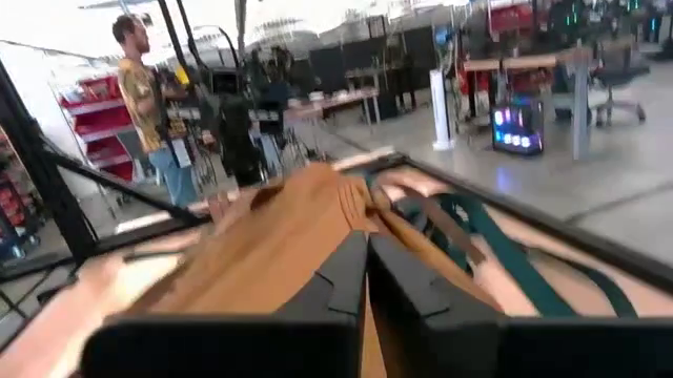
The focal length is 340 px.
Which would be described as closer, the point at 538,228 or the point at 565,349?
the point at 565,349

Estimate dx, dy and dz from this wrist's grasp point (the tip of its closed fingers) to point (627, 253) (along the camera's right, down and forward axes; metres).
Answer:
(0.301, 0.052, 0.252)

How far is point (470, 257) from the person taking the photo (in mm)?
413

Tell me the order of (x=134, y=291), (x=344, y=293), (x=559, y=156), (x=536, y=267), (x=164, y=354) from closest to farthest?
(x=164, y=354), (x=344, y=293), (x=536, y=267), (x=134, y=291), (x=559, y=156)

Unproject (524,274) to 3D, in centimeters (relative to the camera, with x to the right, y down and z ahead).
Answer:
(20.7, 9.5, 37.4)

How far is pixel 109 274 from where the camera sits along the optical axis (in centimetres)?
60.9

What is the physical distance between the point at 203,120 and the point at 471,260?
449 millimetres

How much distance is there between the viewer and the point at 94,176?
0.66 meters

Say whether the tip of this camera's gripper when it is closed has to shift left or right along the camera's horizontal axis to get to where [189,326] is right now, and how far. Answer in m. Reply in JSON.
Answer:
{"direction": "left", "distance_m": 0.025}

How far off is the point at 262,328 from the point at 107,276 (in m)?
0.71

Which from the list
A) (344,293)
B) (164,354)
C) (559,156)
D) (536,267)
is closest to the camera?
(164,354)

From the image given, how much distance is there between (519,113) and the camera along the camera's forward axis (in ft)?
11.53

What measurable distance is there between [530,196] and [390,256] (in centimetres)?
308.5

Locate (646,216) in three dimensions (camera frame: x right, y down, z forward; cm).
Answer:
(201.2, 18.6, 219.5)

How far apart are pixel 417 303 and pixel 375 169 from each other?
2.508 feet

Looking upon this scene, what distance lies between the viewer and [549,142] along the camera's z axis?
3.77 meters

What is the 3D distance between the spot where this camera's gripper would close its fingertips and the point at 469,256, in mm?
346

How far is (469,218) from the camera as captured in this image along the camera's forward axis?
1.544 ft

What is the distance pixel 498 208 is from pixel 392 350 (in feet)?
1.64

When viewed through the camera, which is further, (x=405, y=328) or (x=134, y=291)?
(x=134, y=291)

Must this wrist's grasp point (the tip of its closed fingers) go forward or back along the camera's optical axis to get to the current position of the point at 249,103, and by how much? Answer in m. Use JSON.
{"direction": "forward", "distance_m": 0.460}

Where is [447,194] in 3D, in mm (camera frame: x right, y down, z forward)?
(165, 10, 507)

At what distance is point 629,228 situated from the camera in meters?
2.12

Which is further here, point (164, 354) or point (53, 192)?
point (53, 192)

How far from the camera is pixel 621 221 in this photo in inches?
86.70

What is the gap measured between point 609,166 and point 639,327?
3.75 m

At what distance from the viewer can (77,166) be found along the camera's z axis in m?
0.65
